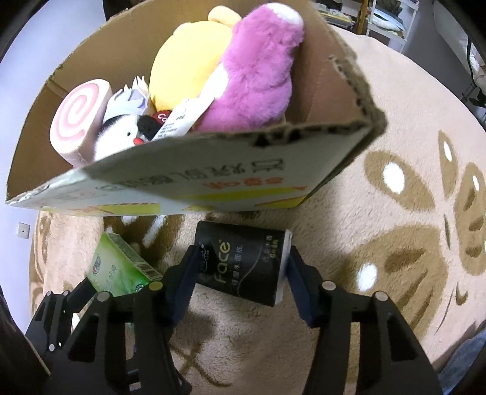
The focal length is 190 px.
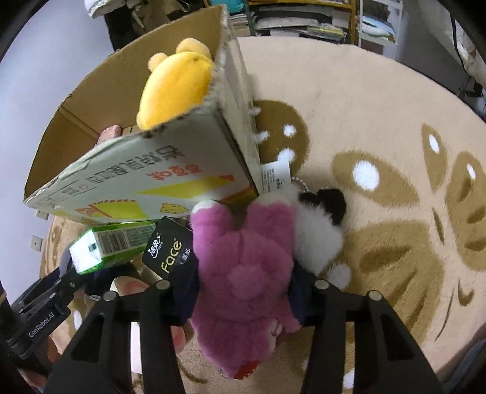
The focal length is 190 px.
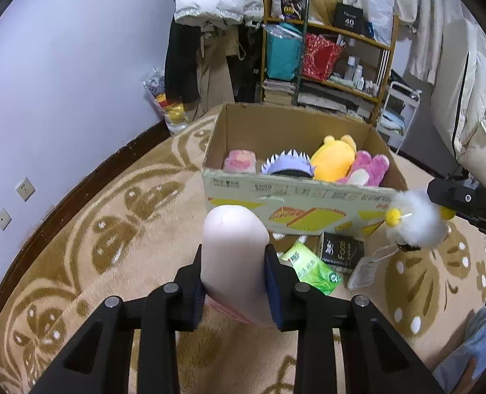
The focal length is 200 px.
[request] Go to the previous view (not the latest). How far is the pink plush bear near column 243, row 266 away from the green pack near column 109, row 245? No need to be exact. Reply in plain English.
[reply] Around 91 mm, point to point.
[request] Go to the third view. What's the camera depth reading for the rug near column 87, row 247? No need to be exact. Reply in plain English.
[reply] The camera is 229 mm from the rug near column 87, row 247.
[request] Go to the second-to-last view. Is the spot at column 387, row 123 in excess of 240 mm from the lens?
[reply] no
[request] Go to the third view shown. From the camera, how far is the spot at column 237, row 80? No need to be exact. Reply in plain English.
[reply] About 1018 mm from the camera.
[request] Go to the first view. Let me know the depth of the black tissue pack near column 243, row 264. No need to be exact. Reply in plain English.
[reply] Close to 109 mm.
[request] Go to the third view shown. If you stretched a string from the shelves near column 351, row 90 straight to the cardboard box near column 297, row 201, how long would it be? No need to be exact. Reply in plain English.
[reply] roughly 985 mm
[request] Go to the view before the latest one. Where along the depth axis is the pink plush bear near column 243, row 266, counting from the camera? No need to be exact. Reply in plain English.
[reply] 85 mm from the camera.
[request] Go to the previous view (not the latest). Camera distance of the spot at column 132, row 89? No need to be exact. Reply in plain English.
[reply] 155 mm from the camera.
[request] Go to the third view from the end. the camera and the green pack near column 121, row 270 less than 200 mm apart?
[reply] yes
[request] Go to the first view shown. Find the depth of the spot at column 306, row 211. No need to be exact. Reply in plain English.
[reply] Maybe 130 mm.
